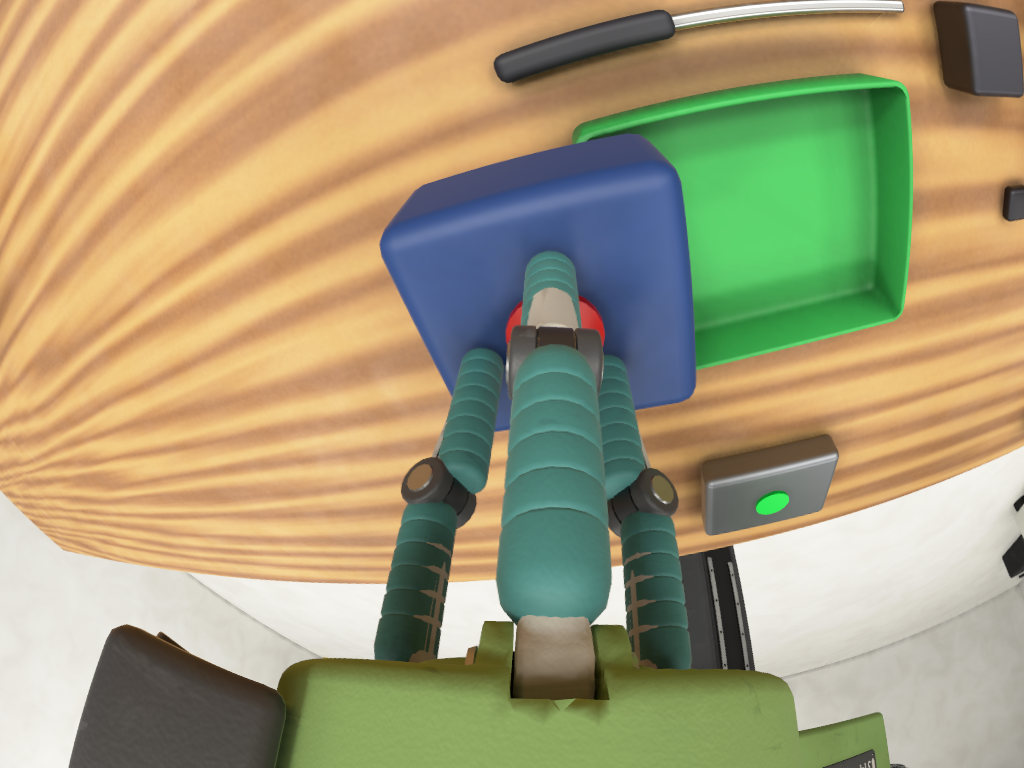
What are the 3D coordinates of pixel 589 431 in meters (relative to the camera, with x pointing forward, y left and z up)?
(0.062, -0.011, -0.007)

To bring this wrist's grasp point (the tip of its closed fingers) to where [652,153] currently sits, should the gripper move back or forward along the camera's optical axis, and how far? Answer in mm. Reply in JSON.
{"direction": "back", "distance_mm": 19}

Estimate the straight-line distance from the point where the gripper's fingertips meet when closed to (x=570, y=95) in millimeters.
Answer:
131

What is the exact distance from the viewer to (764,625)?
2567mm

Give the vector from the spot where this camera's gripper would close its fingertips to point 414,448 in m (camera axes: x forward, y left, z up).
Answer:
(0.207, 0.084, -0.055)

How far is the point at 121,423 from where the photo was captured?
0.38 meters

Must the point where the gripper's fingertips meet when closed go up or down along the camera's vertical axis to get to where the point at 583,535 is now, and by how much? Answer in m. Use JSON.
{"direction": "down", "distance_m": 0.023}

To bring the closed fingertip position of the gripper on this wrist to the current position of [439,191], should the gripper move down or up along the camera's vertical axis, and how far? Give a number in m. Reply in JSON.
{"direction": "up", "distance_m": 0.055}

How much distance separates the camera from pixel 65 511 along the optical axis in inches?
25.88

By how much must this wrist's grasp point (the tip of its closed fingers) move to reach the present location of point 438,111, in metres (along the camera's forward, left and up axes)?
(0.053, 0.044, 0.120)

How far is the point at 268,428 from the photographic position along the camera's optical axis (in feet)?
1.12

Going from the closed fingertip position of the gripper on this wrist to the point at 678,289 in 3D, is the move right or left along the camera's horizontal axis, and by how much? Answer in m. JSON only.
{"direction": "right", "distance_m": 0.039}

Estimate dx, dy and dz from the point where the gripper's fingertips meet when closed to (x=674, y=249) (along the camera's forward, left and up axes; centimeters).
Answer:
(-1.4, -3.5, 3.1)

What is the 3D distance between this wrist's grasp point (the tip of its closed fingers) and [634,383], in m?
0.04

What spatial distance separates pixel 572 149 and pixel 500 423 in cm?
10.0

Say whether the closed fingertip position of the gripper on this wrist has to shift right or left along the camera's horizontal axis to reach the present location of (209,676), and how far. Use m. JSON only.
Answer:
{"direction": "left", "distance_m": 0.041}

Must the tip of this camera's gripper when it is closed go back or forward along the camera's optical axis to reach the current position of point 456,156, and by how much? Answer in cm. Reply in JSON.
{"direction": "forward", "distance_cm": 6.7}

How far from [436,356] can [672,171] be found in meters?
0.09

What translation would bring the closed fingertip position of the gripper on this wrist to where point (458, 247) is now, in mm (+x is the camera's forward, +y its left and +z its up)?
(-9, 24, 31)

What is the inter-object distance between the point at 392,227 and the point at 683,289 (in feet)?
0.28
